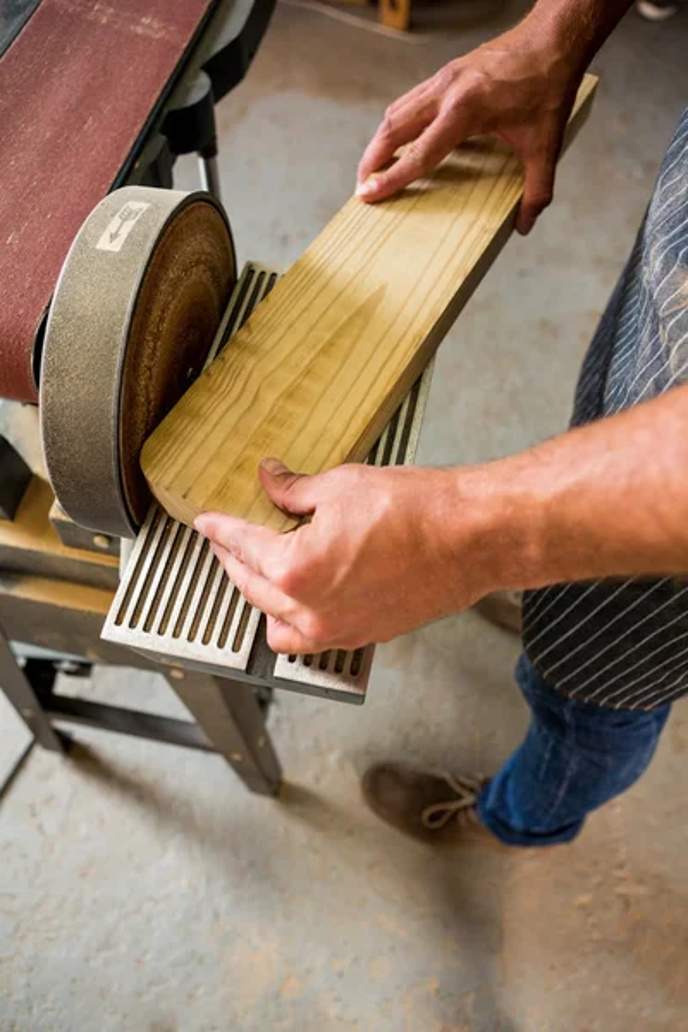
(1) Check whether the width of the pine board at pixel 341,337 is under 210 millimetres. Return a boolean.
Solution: true
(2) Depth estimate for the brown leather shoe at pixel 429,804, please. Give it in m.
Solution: Roughly 1.488 metres.
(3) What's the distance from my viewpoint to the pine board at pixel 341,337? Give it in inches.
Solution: Roughly 35.5 inches.
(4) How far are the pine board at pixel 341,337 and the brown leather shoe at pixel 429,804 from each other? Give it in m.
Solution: Best guess: 0.768 metres.
